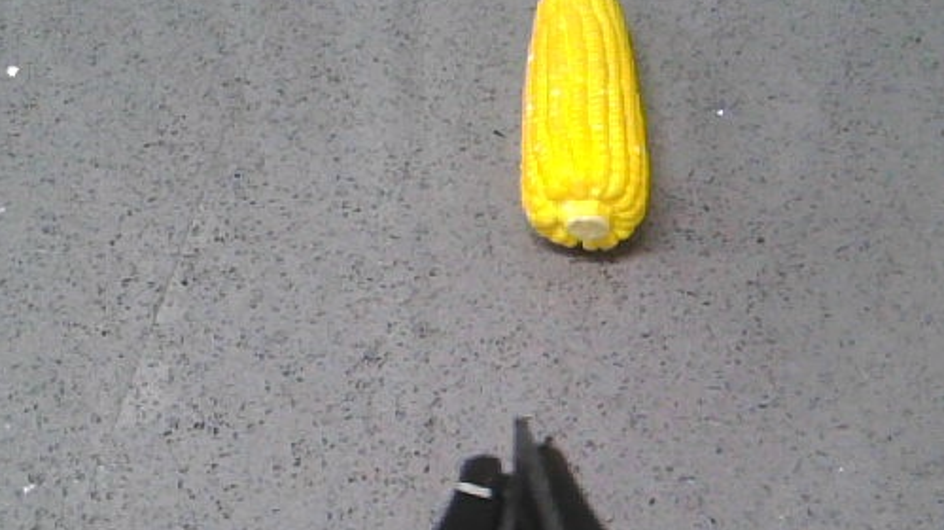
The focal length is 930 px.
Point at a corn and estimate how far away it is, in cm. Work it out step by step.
Pixel: (585, 159)
Endpoints: (523, 104), (640, 104)
Size in the image = 640 − 523 = 117 px
Physical size ≈ 4.8 cm
Depth = focal length × physical size / size in the image = 930 × 4.8 / 117 = 38.2 cm
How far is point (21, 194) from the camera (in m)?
0.391
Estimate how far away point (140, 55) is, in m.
0.452
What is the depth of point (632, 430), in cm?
33.0
